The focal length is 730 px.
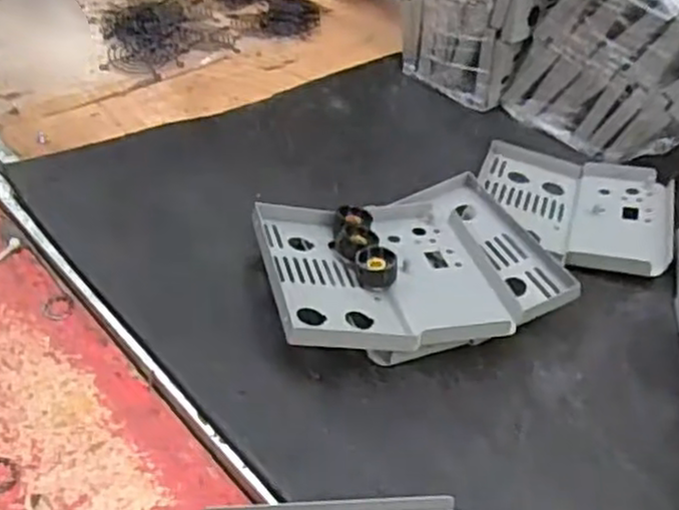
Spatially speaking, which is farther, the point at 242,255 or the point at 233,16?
the point at 233,16

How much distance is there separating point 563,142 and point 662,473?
422 mm

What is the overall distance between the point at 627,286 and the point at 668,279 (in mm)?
37

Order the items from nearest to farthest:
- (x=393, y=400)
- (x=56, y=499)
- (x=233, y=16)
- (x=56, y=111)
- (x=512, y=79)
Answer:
(x=56, y=499), (x=393, y=400), (x=56, y=111), (x=512, y=79), (x=233, y=16)

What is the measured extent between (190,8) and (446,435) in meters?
0.700

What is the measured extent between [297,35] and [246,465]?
0.637 m

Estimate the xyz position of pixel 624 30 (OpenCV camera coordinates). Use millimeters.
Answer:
(268, -212, 717)

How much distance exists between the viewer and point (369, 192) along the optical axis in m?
0.688

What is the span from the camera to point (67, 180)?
2.010 feet

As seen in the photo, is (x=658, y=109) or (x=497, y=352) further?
(x=658, y=109)

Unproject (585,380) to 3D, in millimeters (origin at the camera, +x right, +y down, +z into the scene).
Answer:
(171, 88, 520)

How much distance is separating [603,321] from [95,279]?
1.263ft

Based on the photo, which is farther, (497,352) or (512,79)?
(512,79)

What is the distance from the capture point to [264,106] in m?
0.751

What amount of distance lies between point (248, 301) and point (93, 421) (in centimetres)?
14.6

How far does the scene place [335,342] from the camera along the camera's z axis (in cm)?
48.6

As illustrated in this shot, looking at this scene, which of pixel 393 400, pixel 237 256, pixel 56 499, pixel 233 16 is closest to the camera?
pixel 56 499

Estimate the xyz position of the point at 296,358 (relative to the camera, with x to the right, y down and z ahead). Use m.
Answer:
(-0.030, 0.072, 0.509)

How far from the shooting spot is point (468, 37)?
2.641ft

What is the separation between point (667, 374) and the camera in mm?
539

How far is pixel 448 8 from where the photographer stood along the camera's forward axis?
0.809 m

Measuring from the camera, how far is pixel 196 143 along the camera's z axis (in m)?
0.680

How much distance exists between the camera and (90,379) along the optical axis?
480 millimetres
